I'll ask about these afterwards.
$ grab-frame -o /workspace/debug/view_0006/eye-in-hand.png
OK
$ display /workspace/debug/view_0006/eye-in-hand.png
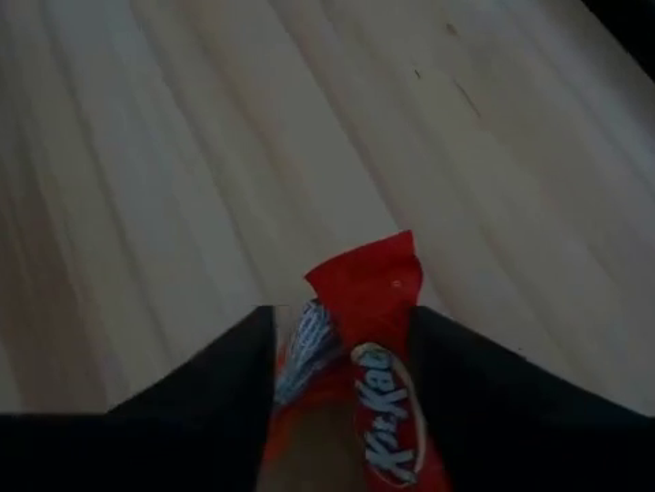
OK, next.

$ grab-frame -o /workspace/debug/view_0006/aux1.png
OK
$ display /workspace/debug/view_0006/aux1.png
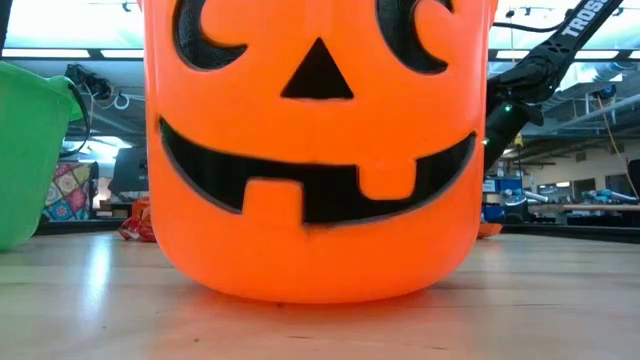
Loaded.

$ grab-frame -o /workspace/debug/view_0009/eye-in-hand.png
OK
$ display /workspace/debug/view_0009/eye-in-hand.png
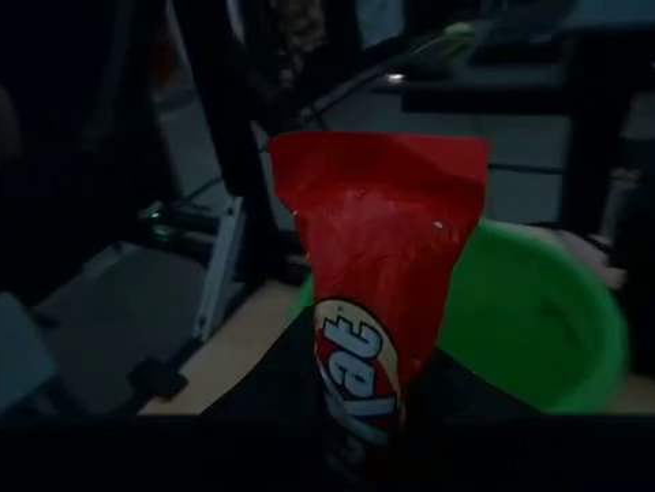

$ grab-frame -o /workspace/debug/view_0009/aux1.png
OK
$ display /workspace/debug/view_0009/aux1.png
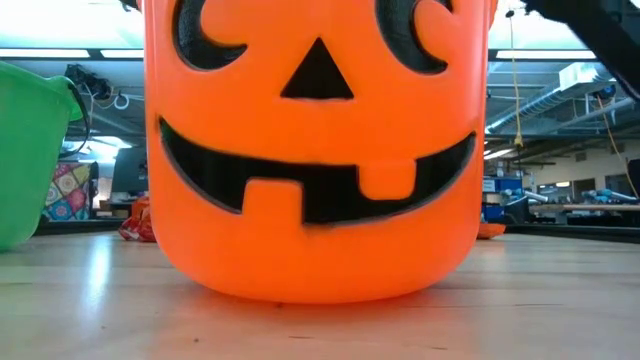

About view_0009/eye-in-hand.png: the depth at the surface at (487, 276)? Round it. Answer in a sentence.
The distance from the camera to the surface at (487, 276) is 30 centimetres.
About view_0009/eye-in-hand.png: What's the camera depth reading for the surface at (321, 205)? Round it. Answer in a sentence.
From the lens, the surface at (321, 205) is about 8 centimetres away.
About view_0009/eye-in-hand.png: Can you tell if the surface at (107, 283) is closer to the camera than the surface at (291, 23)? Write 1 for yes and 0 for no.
1
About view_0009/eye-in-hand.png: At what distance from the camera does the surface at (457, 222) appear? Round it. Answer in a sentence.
The camera sees the surface at (457, 222) at a depth of 8 centimetres.
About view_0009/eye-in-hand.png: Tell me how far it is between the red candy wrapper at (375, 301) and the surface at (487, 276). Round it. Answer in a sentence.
The Euclidean distance from the red candy wrapper at (375, 301) to the surface at (487, 276) measures 25 centimetres.
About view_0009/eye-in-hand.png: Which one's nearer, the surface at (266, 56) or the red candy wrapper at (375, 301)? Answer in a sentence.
Of the surface at (266, 56) and the red candy wrapper at (375, 301), the camera is closer to the red candy wrapper at (375, 301).
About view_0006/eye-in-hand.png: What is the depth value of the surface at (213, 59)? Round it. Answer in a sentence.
From the lens, the surface at (213, 59) is about 19 centimetres away.
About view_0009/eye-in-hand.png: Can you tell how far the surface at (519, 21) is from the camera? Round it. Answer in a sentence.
In camera coordinates, the surface at (519, 21) has a depth of 98 centimetres.
